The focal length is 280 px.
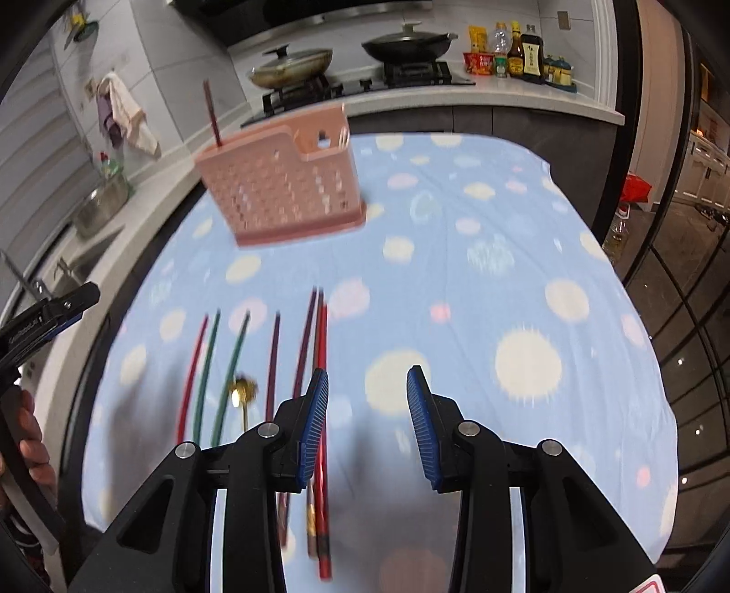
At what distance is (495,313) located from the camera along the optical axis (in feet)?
0.755

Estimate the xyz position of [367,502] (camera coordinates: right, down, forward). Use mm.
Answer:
(0, 133, 159)

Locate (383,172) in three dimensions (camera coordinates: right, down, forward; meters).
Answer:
(0.026, -0.215, 0.416)

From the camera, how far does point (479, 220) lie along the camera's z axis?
30.7cm

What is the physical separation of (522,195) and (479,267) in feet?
0.557

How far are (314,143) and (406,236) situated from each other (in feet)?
0.530

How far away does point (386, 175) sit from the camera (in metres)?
0.406

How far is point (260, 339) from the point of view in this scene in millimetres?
259

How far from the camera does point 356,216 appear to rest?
0.330 metres

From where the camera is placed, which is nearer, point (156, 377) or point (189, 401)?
point (189, 401)

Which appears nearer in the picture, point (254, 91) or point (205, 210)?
point (205, 210)

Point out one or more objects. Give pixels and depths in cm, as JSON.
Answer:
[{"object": "red chopstick", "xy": [322, 327], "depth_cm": 25.4}, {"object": "gold spoon", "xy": [242, 392], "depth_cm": 21.6}, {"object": "pink perforated utensil caddy", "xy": [282, 183], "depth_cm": 28.3}]

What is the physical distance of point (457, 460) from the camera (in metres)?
0.068

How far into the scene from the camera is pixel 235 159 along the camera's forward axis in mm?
253

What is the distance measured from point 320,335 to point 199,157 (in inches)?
9.88

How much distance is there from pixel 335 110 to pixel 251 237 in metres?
0.196

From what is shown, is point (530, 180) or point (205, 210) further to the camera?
point (205, 210)

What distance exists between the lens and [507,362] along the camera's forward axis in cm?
20.1
